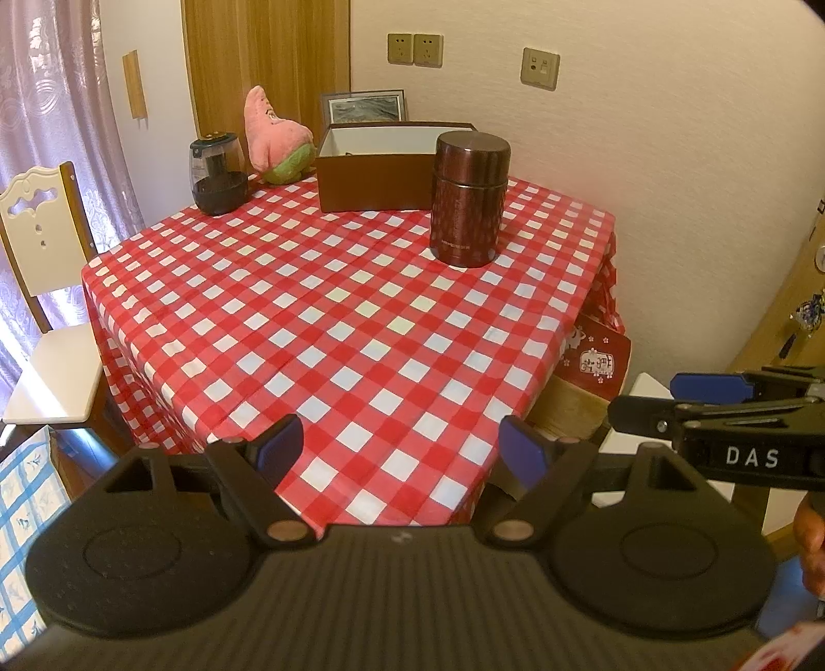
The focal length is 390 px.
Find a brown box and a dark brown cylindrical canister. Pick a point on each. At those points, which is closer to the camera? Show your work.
Brown box: at (367, 166), depth ≈ 65.4 cm
Dark brown cylindrical canister: at (471, 161), depth ≈ 48.0 cm
Compare the depths: 48.0 < 65.4
Closer to the camera: dark brown cylindrical canister
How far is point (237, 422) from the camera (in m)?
0.379
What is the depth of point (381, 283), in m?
0.563
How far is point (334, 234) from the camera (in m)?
0.664
